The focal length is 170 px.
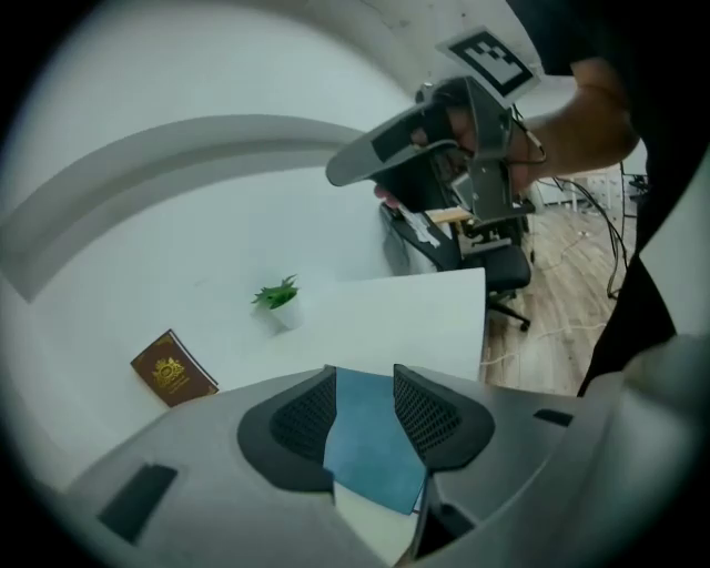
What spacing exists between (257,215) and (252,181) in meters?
0.142

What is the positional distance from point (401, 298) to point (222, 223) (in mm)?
620

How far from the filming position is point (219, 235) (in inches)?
17.28

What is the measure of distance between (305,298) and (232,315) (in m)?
0.286

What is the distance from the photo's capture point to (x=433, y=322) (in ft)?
1.142

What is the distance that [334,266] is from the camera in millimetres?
795

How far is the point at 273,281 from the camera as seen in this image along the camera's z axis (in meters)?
0.578

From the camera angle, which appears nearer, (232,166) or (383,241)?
(232,166)

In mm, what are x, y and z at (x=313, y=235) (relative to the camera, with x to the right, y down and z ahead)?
(-204, -216, 712)

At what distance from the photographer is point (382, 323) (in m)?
0.417

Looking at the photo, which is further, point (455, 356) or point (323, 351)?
point (323, 351)

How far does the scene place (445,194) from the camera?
0.145 m

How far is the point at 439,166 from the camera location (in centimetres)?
12.6

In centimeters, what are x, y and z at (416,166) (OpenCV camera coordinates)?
(5.2, -10.8, 13.2)

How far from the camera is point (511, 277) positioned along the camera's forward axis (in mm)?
700

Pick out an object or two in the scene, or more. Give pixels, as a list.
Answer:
- notebook (372, 444)

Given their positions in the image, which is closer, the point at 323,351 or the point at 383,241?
the point at 323,351

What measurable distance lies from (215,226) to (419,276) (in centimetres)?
68.7
